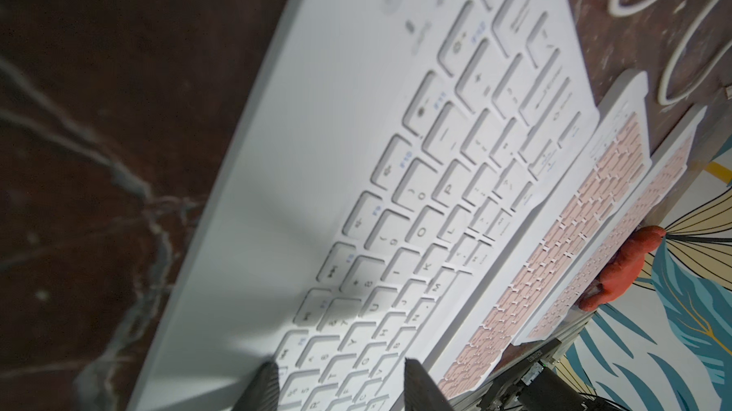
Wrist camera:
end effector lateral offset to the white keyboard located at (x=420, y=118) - right 22 mm
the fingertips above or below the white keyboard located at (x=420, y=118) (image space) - below
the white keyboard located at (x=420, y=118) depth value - 75 mm
